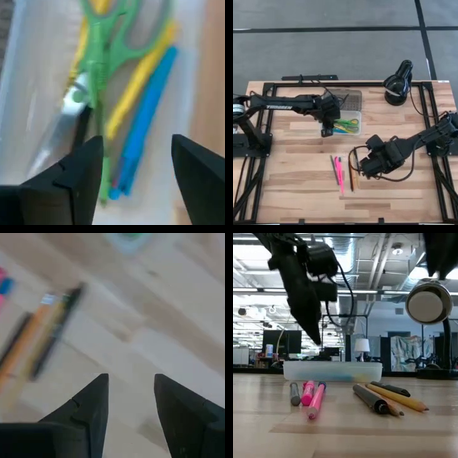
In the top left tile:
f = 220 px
[request] L/R offset to the blue pen at column 145, row 120 from the tips?
[reply] 12 millimetres right.
[request] How far forward must the end effector still travel before its fingertips draw even with the green-handled scissors at column 104, row 48?
[reply] 79 millimetres.
[request] How close are the fingertips to the yellow pen at column 137, row 79, distance-wise?
[reply] 80 millimetres.
[request] Relative to where the hand is now, is the green-handled scissors at column 104, row 48 left or right?
[reply] Left.
[request] How far back from the lens is the blue pen at column 145, row 120?
[reply] 178 millimetres.
